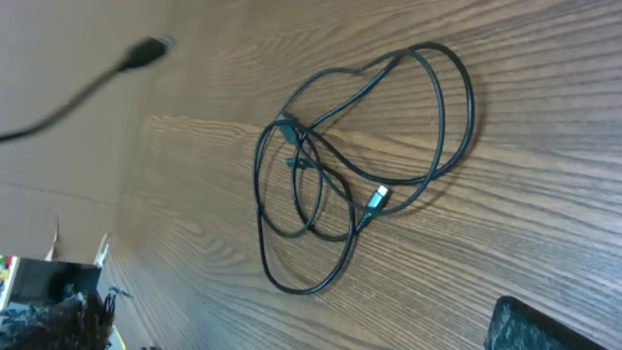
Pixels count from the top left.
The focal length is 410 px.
point (168, 87) distance to camera	86.2 centimetres.
point (554, 100) distance to camera	26.0 centimetres.
point (464, 339) distance to camera	27.1 centimetres.
point (588, 36) distance to camera	25.2 centimetres.
point (554, 87) distance to camera	26.2 centimetres.
point (370, 218) distance to camera	35.4 centimetres.
lens-to-point (560, 165) distance	25.0 centimetres.
